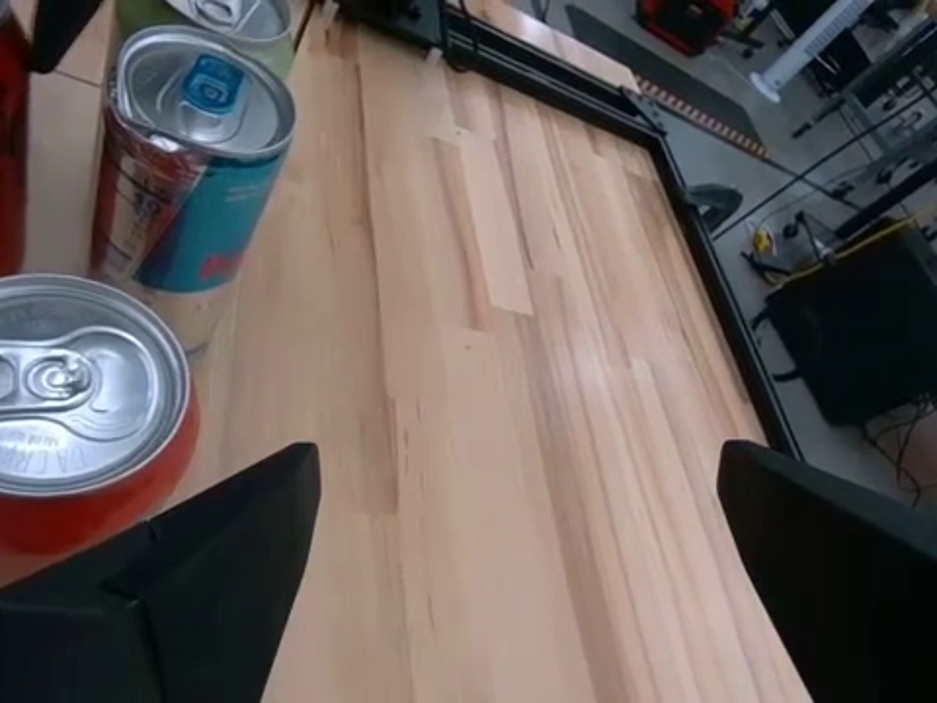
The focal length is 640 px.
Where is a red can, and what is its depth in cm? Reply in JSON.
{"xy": [32, 413], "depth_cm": 13.1}
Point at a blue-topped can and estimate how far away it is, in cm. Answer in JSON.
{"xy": [196, 106], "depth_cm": 18.4}
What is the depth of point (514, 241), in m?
0.54
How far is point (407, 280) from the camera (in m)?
0.45
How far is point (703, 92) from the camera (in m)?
3.59
